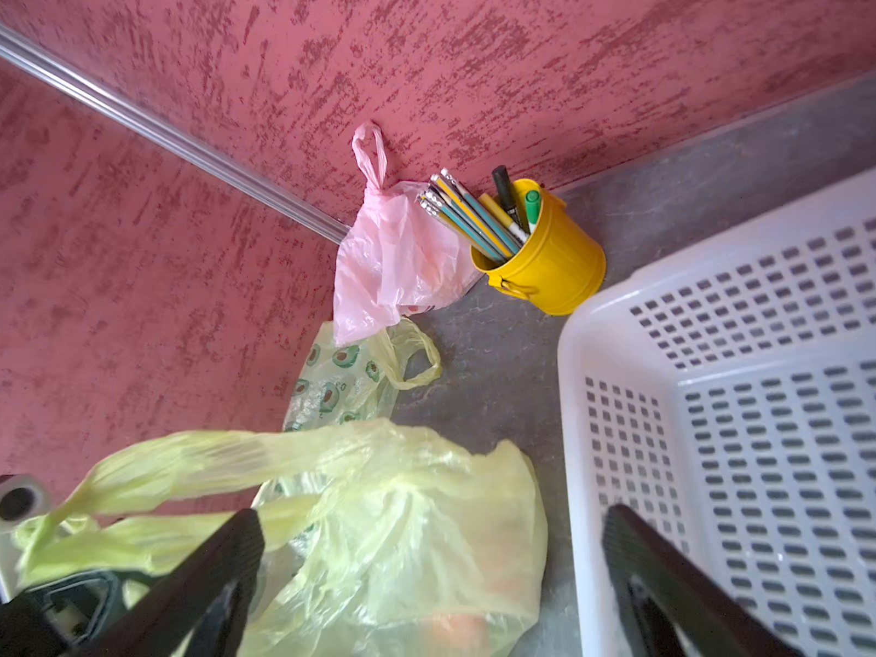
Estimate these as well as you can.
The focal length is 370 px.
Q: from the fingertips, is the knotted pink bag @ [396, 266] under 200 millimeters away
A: No.
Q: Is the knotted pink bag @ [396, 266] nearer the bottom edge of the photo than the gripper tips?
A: No.
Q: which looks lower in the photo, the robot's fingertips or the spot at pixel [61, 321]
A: The robot's fingertips.
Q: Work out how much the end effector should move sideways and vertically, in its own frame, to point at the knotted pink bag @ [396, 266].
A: 43 millimeters to the left, then 70 millimeters down.
